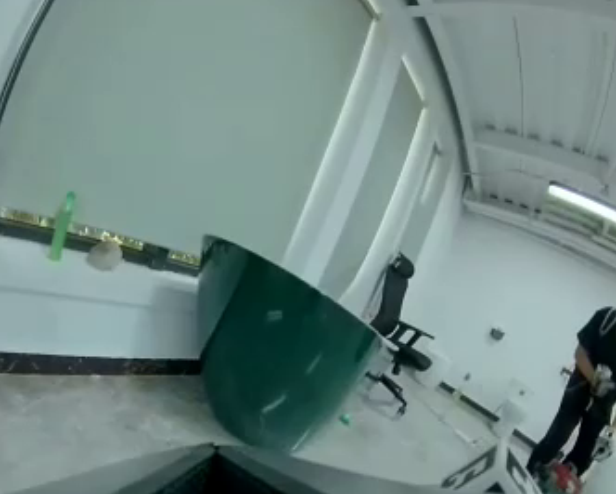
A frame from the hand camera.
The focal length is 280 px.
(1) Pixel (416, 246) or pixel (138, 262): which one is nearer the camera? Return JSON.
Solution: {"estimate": "pixel (138, 262)"}
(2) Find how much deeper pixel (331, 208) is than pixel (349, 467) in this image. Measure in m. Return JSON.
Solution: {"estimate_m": 0.68}
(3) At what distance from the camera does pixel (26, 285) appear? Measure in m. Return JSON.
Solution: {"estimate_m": 0.58}
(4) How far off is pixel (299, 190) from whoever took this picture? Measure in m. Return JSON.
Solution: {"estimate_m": 1.75}
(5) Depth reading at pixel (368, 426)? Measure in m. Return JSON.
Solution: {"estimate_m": 1.63}
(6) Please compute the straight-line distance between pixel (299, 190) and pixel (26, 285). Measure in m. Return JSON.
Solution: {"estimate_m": 1.48}
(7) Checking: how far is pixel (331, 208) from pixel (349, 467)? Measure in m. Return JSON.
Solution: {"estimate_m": 1.41}
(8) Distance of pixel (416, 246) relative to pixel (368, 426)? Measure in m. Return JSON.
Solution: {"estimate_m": 2.22}
